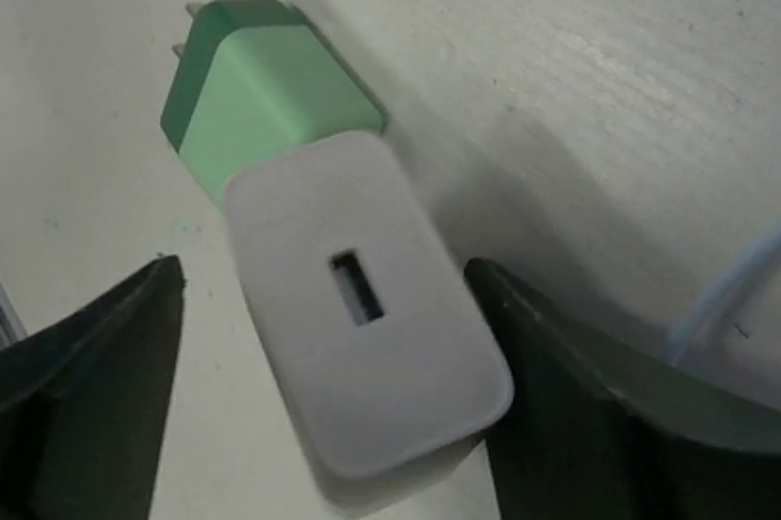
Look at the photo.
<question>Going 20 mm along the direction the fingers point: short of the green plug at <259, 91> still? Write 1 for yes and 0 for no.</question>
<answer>1</answer>
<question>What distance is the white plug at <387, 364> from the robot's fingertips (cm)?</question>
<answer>Roughly 4.1 cm.</answer>
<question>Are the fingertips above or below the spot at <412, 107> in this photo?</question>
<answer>Below.</answer>
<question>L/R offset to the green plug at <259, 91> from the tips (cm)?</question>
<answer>Left by 1.3 cm.</answer>
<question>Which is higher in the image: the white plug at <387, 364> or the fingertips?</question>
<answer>The fingertips.</answer>
